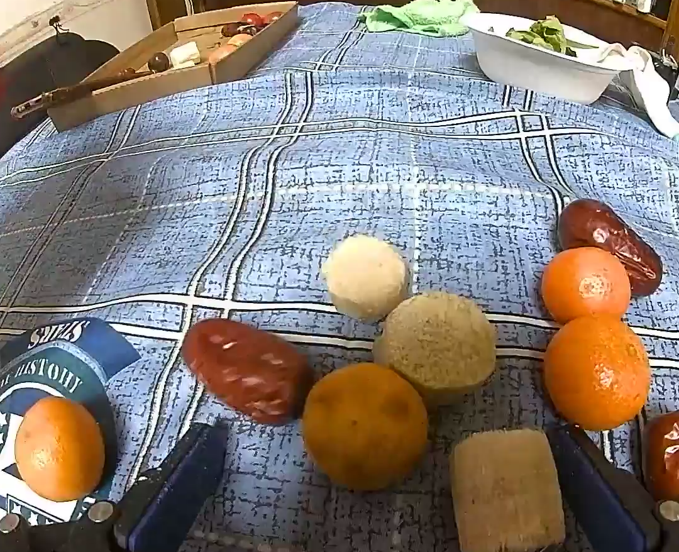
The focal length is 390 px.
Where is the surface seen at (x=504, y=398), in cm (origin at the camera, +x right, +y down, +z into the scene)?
(5.2, 3.9, 11.0)

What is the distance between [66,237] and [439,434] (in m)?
0.23

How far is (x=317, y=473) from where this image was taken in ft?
0.33

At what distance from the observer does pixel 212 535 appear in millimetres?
89

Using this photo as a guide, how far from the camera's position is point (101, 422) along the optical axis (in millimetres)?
116

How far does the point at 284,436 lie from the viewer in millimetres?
110

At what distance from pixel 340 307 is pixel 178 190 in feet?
0.43

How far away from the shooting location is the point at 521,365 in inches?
4.61

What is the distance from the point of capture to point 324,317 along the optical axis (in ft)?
0.45

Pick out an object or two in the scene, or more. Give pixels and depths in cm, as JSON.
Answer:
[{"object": "cardboard tray", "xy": [137, 87], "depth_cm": 27.2}, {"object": "pale loofah-like block", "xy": [507, 495], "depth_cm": 7.1}, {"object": "dull orange-brown fruit", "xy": [365, 425], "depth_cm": 8.4}, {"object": "paler ball", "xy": [366, 275], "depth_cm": 12.9}, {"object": "red date", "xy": [244, 369], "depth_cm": 10.4}, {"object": "wrinkled date", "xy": [608, 242], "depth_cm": 12.3}]

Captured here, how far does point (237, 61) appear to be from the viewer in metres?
0.30

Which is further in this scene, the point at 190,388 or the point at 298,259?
the point at 298,259

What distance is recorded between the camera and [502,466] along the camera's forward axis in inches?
2.98

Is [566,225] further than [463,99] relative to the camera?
No

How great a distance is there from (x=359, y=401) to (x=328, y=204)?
0.11 meters

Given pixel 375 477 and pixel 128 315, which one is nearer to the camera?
pixel 375 477

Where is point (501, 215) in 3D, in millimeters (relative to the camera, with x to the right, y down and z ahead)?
(73, -29, 165)
